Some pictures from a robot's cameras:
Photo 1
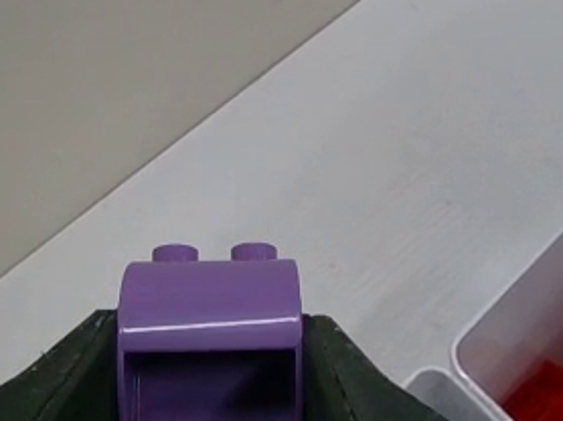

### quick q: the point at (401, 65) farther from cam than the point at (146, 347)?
Yes

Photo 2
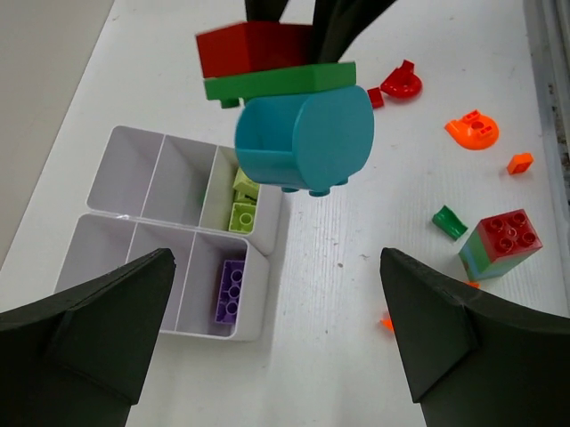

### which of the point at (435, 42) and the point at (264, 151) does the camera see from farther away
point at (435, 42)

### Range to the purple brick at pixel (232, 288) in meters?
0.350

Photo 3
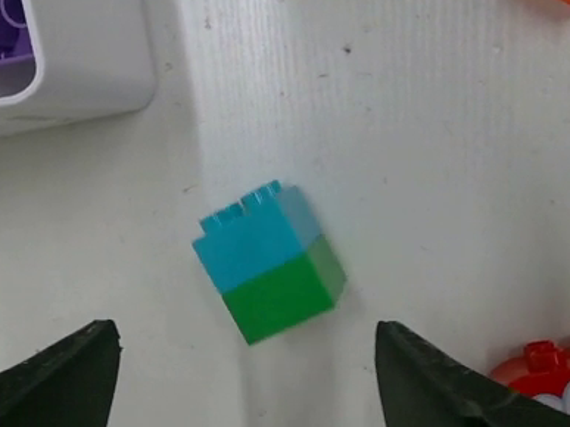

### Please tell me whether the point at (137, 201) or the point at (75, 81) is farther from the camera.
point at (137, 201)

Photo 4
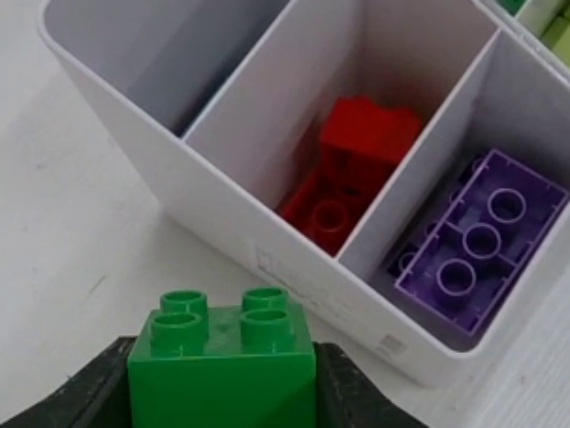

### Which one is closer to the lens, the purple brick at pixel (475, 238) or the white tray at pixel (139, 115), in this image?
white tray

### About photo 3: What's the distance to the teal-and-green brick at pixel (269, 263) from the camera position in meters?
0.176

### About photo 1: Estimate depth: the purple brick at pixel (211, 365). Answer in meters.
0.139

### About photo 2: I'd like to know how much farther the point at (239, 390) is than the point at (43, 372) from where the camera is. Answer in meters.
0.281

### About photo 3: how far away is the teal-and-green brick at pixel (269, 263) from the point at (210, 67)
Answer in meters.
0.074

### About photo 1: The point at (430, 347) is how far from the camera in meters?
0.405

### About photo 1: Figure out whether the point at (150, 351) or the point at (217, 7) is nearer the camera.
point at (150, 351)

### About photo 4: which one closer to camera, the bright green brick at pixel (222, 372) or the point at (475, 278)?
bright green brick at pixel (222, 372)

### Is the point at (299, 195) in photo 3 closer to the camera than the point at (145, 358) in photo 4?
No

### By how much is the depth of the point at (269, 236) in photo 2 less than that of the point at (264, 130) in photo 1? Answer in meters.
0.124

